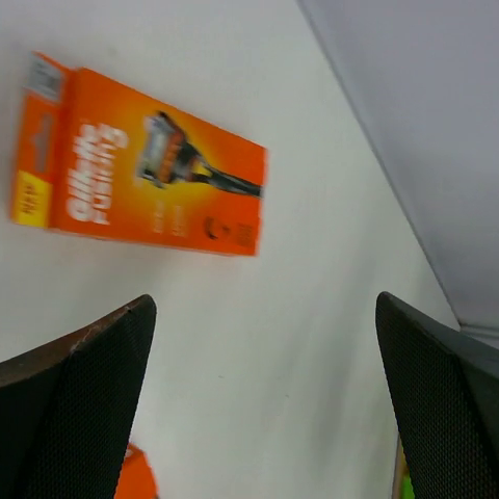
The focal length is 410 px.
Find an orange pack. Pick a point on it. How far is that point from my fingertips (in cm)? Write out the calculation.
Where the fingertips would meet: pixel (261, 302), depth ≈ 14.9 cm
Orange pack: pixel (120, 165), depth ≈ 26.9 cm
Forward = object depth − fingertip depth = 26.9 − 14.9 = 12.0 cm
Right of the fingertips ≈ -9.5 cm
Down from the fingertips ≈ -7.5 cm
Total distance = √(forward² + right² + down²) = √(12.0² + (-9.5)² + (-7.5)²) = 17.0 cm
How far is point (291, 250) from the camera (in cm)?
45.3
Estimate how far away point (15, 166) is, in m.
0.240
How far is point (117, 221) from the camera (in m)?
0.268
